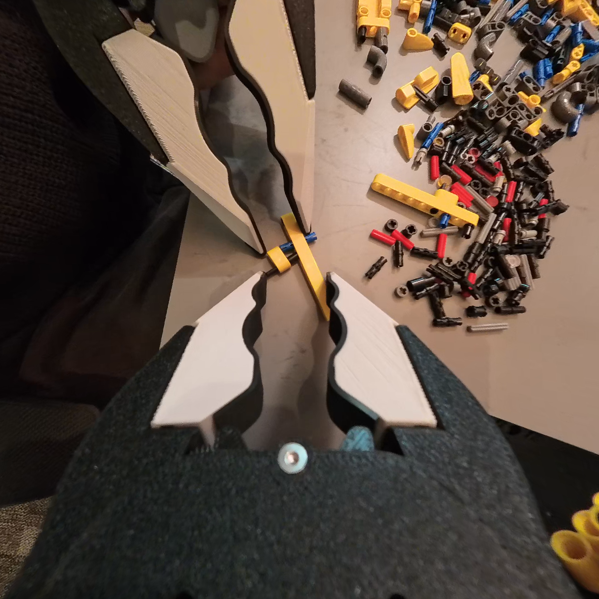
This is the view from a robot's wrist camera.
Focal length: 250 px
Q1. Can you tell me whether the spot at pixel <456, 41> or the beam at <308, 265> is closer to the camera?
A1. The beam at <308, 265>.

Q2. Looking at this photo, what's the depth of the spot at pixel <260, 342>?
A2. 15.0 centimeters.

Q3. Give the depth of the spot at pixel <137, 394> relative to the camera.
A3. 6.9 centimeters.

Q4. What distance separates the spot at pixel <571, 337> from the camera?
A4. 15.9 centimeters.

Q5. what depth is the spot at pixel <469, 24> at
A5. 18.7 centimeters.

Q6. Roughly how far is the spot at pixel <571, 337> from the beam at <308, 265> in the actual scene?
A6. 17.2 centimeters.

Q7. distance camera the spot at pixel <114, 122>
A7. 21.0 centimeters.

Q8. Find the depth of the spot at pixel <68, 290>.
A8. 23.5 centimeters.

